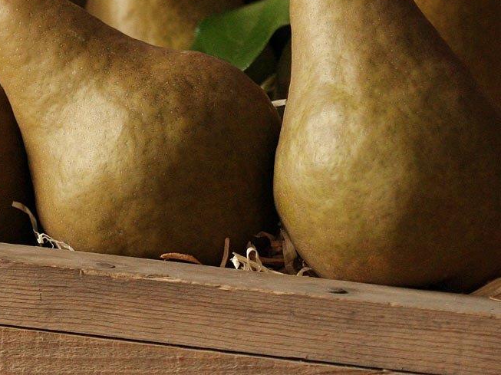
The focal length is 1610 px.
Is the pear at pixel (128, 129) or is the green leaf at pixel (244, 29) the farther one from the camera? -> The green leaf.
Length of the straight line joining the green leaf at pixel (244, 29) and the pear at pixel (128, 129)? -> ~0.098 m.
